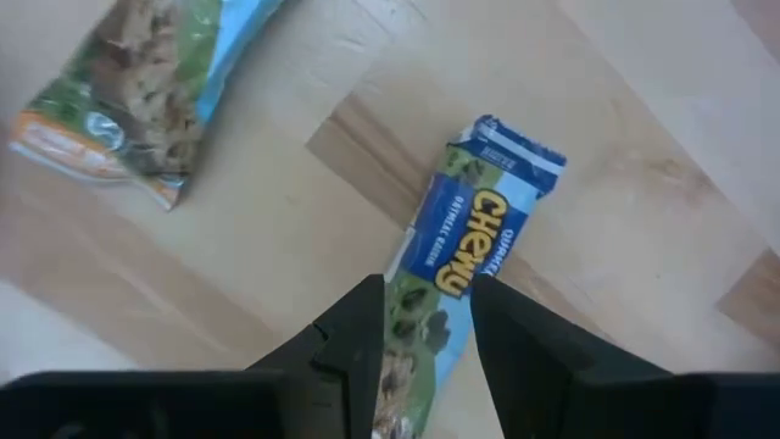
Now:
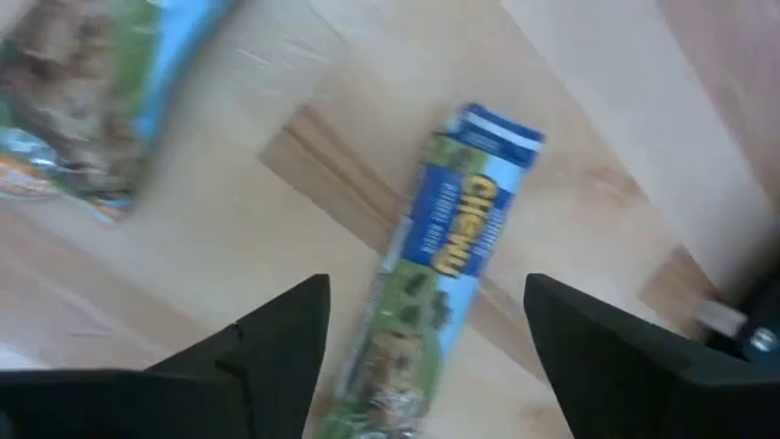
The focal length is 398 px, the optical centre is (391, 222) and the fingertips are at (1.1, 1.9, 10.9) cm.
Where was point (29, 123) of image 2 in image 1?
[107, 107]
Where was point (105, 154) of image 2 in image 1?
[167, 136]
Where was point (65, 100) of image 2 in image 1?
[137, 85]
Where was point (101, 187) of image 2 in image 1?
[162, 168]
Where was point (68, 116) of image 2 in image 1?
[139, 100]
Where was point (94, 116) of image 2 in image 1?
[160, 99]
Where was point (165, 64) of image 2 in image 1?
[223, 51]
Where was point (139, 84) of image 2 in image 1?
[200, 70]
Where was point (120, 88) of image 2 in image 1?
[184, 73]
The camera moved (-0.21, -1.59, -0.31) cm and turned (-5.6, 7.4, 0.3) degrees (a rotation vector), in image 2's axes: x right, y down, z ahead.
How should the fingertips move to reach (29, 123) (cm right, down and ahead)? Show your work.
Same point in image 1: (107, 107)
Lens distortion: small
Without the rotation = (107, 107) rotated by (5.6, -7.4, -0.3) degrees = (7, 49)
Disparity in y = 49 − 123 = -74 px
Pixels from centre = 49 − 222 = -173 px
Depth = (focal length × move down − pixels from centre × move ahead) / disparity = (398 × (-1.59) − (-173) × (-0.31)) / (-74) = (-632.82 − 53.63) / (-74) = -686.45 / (-74) = 9.3 cm
Right of the camera = (x − centre x) × depth / focal length = (29 − 391) × 9.3 / 398 = -8.5 cm
Down from the camera = (y − centre y) × depth / focal length = (123 − 222) × 9.3 / 398 = -2.3 cm
Offset = (right, down, depth) − fingertips = (-8.5, -2.3, 9.3) − (1.1, 1.9, 10.9) = (-9.6, -4.2, -1.6) cm
Would closing now pinch that exact spot? no
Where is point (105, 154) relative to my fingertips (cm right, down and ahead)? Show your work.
Same point in image 1: (167, 136)
Lens distortion: small
Without the rotation = (167, 136) rotated by (5.6, -7.4, -0.3) degrees = (85, 86)
Disparity in y = 86 − 154 = -68 px
Pixels from centre = 86 − 222 = -136 px
Depth = (focal length × move down − pixels from centre × move ahead) / disparity = (398 × (-1.59) − (-136) × (-0.31)) / (-68) = (-632.82 − 42.16) / (-68) = -674.98 / (-68) = 9.9 cm
Right of the camera = (x − centre x) × depth / focal length = (105 − 391) × 9.9 / 398 = -7.1 cm
Down from the camera = (y − centre y) × depth / focal length = (154 − 222) × 9.9 / 398 = -1.7 cm
Offset = (right, down, depth) − fingertips = (-7.1, -1.7, 9.9) − (1.1, 1.9, 10.9) = (-8.2, -3.6, -1.0) cm
Would closing now pinch that exact spot? no
